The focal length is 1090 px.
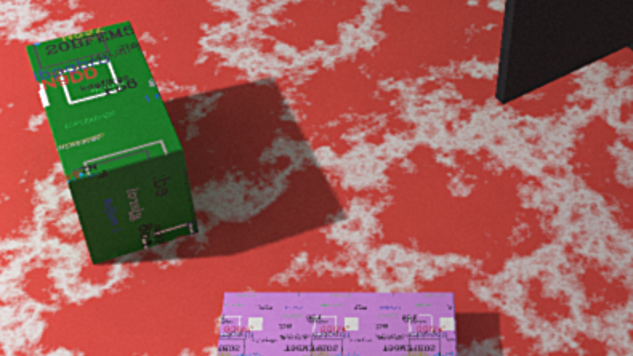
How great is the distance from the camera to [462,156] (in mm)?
746

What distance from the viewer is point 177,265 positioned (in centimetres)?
69.3

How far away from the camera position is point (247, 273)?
2.251 ft

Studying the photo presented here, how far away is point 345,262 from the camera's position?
27.11 inches

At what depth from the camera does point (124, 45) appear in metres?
0.72

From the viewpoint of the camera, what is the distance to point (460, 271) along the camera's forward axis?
679 millimetres

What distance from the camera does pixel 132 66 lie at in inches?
27.72
